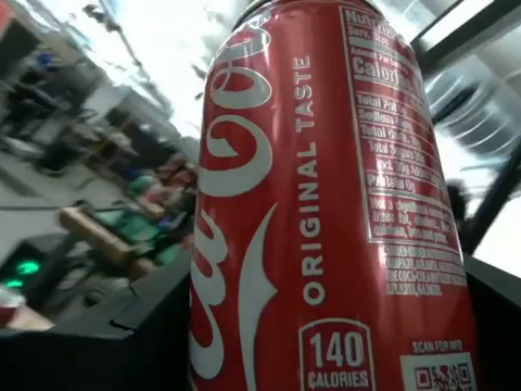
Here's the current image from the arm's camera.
Determine whether the red can located at (332, 300) is within 2.4 centimeters of the end-effector fingertips.
No
